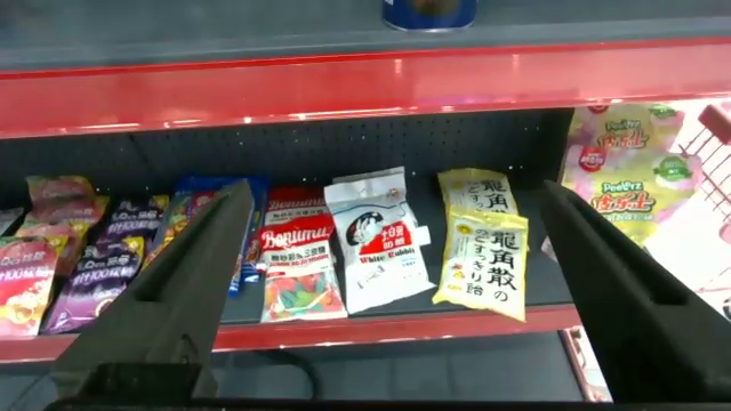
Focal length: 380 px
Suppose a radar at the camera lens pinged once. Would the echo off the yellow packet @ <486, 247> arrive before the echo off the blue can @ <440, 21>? No.
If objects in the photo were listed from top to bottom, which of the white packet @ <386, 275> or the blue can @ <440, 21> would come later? The white packet.
